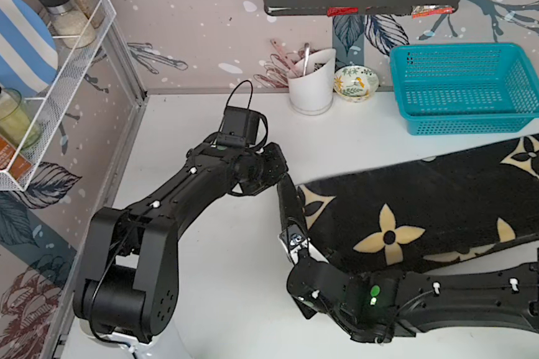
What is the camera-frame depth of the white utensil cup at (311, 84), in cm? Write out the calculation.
Physical size: about 16.1 cm
Edge pixels: (309, 115), (313, 52)
Apparent size = sqrt((313 - 309)^2 + (115 - 52)^2) = 63 px
Focal length: about 450 px
Distance from the camera = focal length * physical size / apparent size = 450 * 16.1 / 63 = 115.0 cm
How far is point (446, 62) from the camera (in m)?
1.23
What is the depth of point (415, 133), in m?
1.12
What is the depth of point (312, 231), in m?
0.95
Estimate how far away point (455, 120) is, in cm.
117.9
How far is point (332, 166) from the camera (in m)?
1.05
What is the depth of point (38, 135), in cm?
72.0
